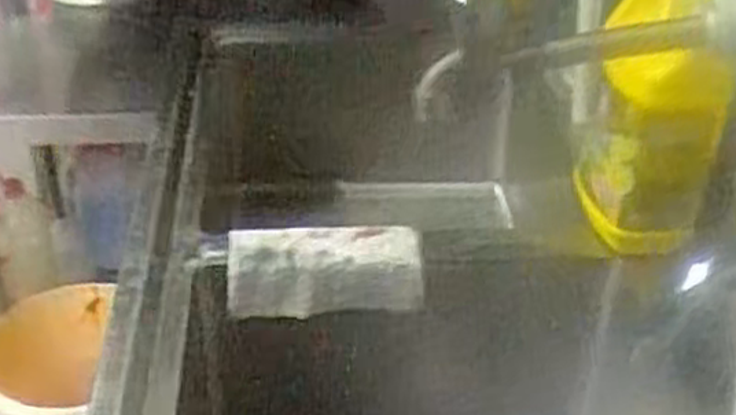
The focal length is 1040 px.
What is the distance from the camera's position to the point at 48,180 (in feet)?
6.59

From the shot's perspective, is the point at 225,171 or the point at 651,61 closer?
the point at 651,61

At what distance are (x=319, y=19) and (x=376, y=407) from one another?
1.359 ft

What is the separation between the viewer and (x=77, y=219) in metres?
2.08

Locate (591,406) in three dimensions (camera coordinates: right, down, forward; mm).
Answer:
(229, 204, 1067)

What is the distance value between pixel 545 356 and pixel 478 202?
18.62 inches

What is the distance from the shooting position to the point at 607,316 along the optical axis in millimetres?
1023

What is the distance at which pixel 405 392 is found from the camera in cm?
106.5

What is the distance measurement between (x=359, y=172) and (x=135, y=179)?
383mm

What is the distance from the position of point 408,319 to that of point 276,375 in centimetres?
14.7

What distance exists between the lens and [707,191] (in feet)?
3.20

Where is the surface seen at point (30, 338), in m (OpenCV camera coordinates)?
(-0.574, 0.223, 1.742)

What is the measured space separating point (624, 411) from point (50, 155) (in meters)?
1.26

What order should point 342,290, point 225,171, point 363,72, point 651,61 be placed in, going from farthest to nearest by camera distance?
1. point 225,171
2. point 363,72
3. point 342,290
4. point 651,61

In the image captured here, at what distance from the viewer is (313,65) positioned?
1277mm

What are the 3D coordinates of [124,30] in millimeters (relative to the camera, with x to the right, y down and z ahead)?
(-378, -273, 1620)

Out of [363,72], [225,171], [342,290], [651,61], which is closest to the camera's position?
[651,61]

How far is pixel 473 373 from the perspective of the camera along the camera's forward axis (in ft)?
3.52

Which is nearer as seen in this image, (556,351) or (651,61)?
(651,61)

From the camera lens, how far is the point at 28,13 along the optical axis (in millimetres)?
1812

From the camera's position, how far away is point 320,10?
1.09m

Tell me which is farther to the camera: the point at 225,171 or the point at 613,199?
the point at 225,171

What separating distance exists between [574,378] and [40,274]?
3.680 ft
